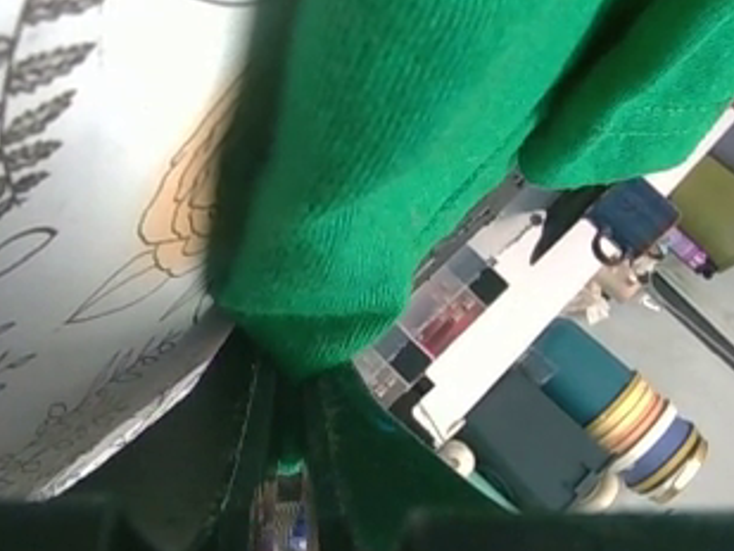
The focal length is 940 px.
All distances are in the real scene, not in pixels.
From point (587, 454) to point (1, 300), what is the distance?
2.488 meters

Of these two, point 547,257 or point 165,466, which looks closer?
point 165,466

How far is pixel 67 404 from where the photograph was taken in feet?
0.347

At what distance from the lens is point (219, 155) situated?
82 mm

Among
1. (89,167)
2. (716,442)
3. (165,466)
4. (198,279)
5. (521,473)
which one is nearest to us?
(89,167)

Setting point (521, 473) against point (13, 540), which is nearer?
point (13, 540)

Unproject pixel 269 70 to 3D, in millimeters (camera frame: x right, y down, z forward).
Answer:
(-8, -17, 76)

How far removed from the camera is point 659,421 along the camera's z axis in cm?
250.4

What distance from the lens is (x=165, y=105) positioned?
66mm

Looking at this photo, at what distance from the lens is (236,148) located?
0.276 ft

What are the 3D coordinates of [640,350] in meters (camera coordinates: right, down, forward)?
(0.827, 0.224, 2.918)

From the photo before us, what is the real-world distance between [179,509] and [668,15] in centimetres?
11.0

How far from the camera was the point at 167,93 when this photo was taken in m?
0.064

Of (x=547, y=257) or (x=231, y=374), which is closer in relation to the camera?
(x=231, y=374)

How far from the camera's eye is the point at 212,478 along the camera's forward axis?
8.5 cm

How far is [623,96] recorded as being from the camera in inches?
6.29

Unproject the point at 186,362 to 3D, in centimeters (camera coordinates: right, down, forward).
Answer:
(-2.7, 1.3, 13.8)

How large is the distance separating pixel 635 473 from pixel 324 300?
2.535 m

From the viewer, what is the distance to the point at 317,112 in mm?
77

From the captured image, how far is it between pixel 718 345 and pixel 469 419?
930 mm

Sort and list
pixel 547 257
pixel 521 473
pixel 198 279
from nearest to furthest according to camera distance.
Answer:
pixel 198 279 < pixel 547 257 < pixel 521 473

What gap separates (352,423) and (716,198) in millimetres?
3050
